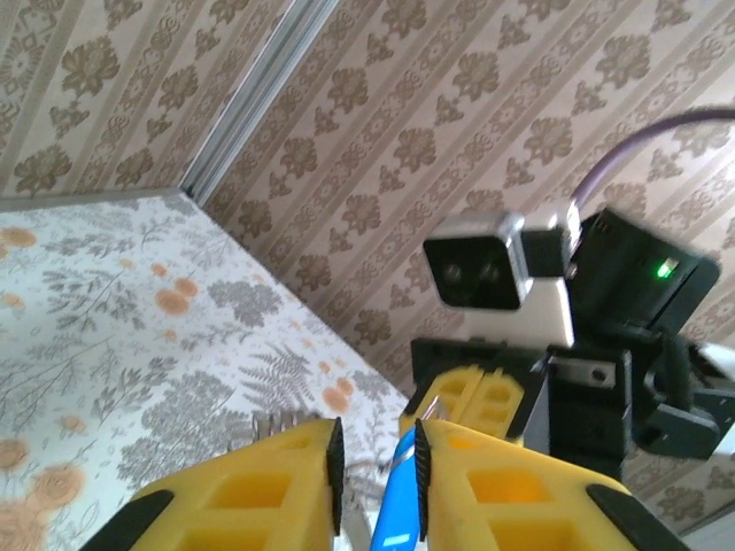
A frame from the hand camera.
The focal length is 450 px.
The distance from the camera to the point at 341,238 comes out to 760 mm.
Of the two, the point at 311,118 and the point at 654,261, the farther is the point at 311,118.
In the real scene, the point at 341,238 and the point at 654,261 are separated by 566 mm, point to point.
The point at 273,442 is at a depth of 79 mm.
